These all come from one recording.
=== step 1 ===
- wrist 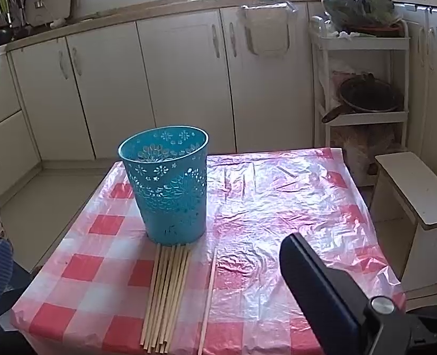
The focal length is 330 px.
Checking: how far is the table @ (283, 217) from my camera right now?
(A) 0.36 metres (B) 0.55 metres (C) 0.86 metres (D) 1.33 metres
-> (B)
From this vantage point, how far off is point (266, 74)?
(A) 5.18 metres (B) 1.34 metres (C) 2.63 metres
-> (B)
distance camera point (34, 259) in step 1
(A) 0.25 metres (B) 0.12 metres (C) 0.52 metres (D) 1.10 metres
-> (D)
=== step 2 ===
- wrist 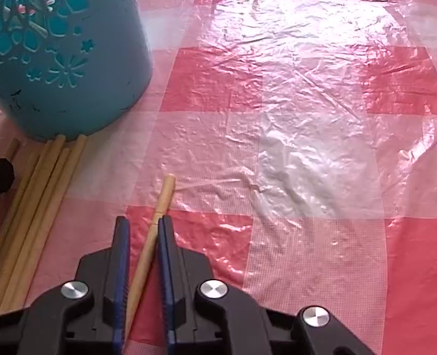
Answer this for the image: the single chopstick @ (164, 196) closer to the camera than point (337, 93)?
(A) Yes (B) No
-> (A)
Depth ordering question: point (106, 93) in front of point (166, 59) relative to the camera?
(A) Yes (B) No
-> (A)
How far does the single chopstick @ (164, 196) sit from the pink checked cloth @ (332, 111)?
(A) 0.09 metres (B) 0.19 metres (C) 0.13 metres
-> (A)
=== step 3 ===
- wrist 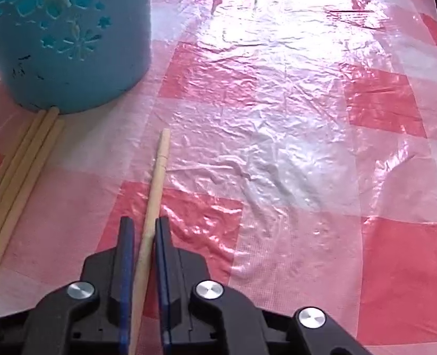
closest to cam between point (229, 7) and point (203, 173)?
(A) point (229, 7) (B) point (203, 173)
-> (B)
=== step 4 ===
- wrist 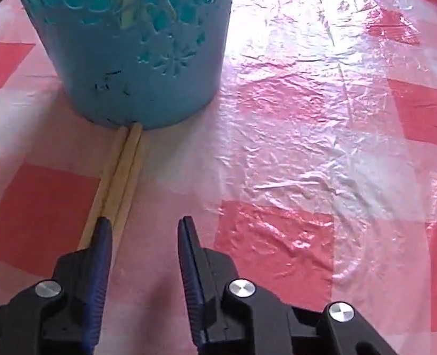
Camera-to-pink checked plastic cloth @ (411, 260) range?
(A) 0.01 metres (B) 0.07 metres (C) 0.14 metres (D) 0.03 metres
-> (C)
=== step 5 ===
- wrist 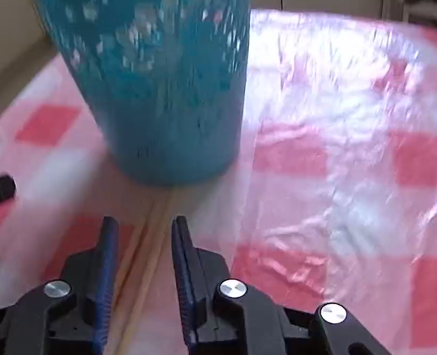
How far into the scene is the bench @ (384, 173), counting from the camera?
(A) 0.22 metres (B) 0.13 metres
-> (A)
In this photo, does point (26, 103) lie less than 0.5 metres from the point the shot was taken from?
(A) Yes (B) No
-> (A)
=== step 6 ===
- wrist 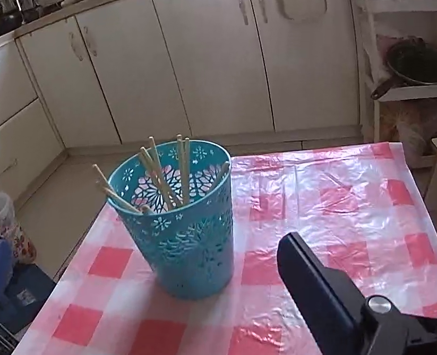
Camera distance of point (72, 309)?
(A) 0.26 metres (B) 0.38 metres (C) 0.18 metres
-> (B)
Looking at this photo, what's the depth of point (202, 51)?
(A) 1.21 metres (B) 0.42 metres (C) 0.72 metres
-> (A)
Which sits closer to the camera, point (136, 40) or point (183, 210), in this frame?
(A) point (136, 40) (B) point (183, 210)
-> (B)
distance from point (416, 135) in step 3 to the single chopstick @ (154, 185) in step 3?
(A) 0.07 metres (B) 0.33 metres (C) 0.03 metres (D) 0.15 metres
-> (D)
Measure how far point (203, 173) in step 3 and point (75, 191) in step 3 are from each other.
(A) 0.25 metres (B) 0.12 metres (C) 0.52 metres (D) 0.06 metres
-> (D)
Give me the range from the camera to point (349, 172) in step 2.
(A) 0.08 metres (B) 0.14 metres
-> (B)
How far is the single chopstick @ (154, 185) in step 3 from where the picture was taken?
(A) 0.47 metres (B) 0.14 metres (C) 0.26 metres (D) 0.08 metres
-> (B)
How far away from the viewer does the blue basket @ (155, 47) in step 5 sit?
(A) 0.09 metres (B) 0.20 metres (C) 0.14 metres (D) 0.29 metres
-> (C)
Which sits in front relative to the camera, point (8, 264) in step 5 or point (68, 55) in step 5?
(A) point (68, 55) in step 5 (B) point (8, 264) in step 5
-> (A)
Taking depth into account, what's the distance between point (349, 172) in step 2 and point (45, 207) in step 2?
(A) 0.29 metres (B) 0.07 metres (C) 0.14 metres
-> (C)
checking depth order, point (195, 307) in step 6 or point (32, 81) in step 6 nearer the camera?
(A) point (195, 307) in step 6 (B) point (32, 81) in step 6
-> (A)
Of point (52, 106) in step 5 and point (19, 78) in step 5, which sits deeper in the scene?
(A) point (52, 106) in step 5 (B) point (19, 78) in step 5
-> (B)
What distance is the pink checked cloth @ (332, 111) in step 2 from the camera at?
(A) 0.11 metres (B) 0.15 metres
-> (B)
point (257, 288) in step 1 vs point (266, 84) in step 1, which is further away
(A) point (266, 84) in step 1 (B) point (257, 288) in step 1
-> (A)
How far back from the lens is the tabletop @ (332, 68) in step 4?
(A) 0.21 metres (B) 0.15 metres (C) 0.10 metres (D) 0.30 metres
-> (A)
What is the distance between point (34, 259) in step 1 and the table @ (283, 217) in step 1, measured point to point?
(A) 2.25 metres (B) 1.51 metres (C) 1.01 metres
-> (C)
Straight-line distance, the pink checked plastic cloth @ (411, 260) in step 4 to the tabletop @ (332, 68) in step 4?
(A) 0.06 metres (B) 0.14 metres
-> (B)
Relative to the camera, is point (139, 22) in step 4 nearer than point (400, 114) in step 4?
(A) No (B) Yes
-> (B)
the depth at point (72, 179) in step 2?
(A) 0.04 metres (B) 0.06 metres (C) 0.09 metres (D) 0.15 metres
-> (D)
